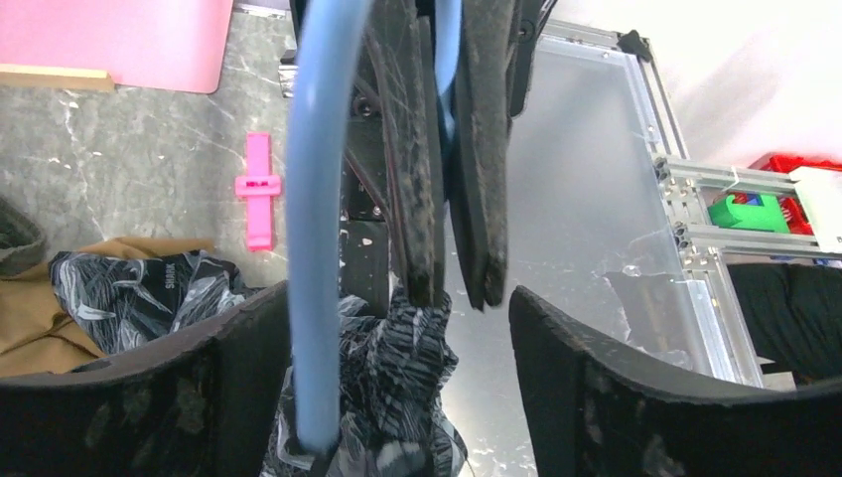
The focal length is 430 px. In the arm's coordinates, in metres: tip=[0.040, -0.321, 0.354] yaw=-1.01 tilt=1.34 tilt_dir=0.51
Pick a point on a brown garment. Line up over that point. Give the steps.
Brown garment: at (45, 343)
Going straight down, the gripper lands at: (402, 291)
Gap right in the image ≈ -0.271 m
Gap up in the image ≈ 0.030 m, ignoring height (the point only appears below the landing spot because of the viewpoint)
Image right, in the arm's axes = (cos(yaw), sin(yaw)) = (cos(-1.01), sin(-1.01)) = (0.532, -0.847)
Image up, in the arm's axes = (-sin(yaw), cos(yaw)) = (0.847, 0.532)
Move = gap right × image right + gap up × image up = -0.271 × (0.532, -0.847) + 0.030 × (0.847, 0.532) = (-0.119, 0.245) m
New position = tip + move = (0.040, -0.321) + (-0.119, 0.245) = (-0.079, -0.076) m
Distance to move = √((-0.119)² + 0.245²) = 0.272 m
Lined up to begin with (within 0.02 m)? 0.272 ≥ 0.02, so no
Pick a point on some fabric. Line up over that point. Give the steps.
Fabric: at (401, 439)
Going straight down, the gripper lands at: (402, 291)
Gap right in the image ≈ -0.001 m
Gap up in the image ≈ -0.047 m
Image right, in the arm's axes = (cos(yaw), sin(yaw)) = (cos(-1.01), sin(-1.01)) = (0.532, -0.847)
Image up, in the arm's axes = (-sin(yaw), cos(yaw)) = (0.847, 0.532)
Move = gap right × image right + gap up × image up = -0.001 × (0.532, -0.847) + (-0.047) × (0.847, 0.532) = (-0.040, -0.024) m
New position = tip + move = (0.040, -0.321) + (-0.040, -0.024) = (0.000, -0.345) m
Distance to move = √((-0.040)² + (-0.024)²) = 0.047 m
Lined up to begin with (within 0.02 m)? 0.047 ≥ 0.02, so no
